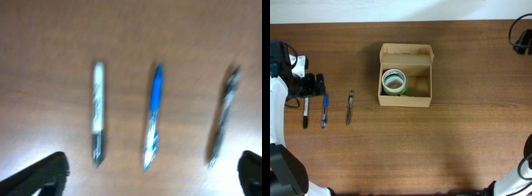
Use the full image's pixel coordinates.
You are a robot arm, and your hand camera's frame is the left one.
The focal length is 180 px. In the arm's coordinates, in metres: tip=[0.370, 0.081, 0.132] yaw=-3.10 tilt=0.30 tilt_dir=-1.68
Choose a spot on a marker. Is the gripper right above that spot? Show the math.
Marker: pixel (98, 109)
Where the gripper would land: (150, 108)
Offset right in the image ≈ -0.067 m
Offset up in the image ≈ -0.002 m
Image right, in the arm's axes = (cos(yaw), sin(yaw)) = (cos(-3.10), sin(-3.10)) = (-0.999, -0.042)
Image up, in the arm's axes = (-sin(yaw), cos(yaw)) = (0.042, -0.999)
Move = offset right · image right + offset up · image up = -0.067 · (-0.999, -0.042) + (-0.002) · (0.042, -0.999) = (0.067, 0.005) m
New position = tip + move = (0.370, 0.081) + (0.067, 0.005) = (0.437, 0.086) m
Length of the move = √(0.067² + 0.005²) = 0.067 m
Lined up (within 0.02 m)? 0.067 ≥ 0.02, so no
